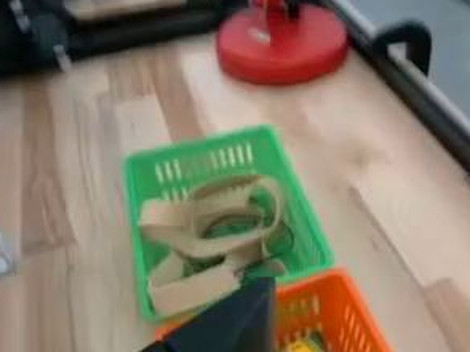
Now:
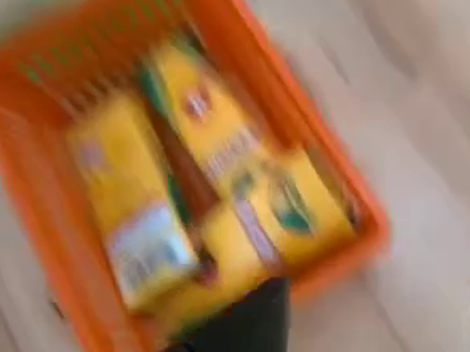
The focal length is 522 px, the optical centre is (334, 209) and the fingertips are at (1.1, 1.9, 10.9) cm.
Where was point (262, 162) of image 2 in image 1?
out of view
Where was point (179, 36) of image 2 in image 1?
[311, 336]
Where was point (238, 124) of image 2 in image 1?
out of view
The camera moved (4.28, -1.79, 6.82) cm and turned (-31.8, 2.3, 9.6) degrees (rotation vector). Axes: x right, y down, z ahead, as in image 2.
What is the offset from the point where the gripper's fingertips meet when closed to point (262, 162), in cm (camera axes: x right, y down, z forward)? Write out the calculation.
Same point in image 1: out of view, so can't triangulate
Depth by eye: about 22.1 cm
Right of the camera = (x - centre x) * depth / focal length = (262 - 334) * 22.1 / 522 = -3.0 cm
Down from the camera = (y - centre y) * depth / focal length = (162 - 209) * 22.1 / 522 = -2.0 cm
Offset = (right, down, depth) - fingertips = (-3.0, -2.0, 22.1) - (1.1, 1.9, 10.9) = (-4.1, -3.9, 11.2) cm
Would closing now pinch that exact spot? no
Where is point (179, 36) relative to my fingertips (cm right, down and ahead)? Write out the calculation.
Same point in image 1: (311, 336)
Lens distortion: small
With the camera's turn undone = (311, 336) rotated by (31.8, -2.3, -9.6) degrees = (286, 44)
Disparity in x = 286 - 179 = 107 px
Pixels from centre = 286 - 334 = -48 px
Depth = (focal length * move right - pixels from centre * move ahead) / disparity = (522 * 4.28 - (-48) * 6.82) / 107 = (2234.16 - (-327.36)) / 107 = 2561.52 / 107 = 23.9 cm
Right of the camera = (x - centre x) * depth / focal length = (179 - 334) * 23.9 / 522 = -7.1 cm
Down from the camera = (y - centre y) * depth / focal length = (36 - 209) * 23.9 / 522 = -7.9 cm
Offset = (right, down, depth) - fingertips = (-7.1, -7.9, 23.9) - (1.1, 1.9, 10.9) = (-8.2, -9.8, 13.0) cm
Would closing now pinch that exact spot? no
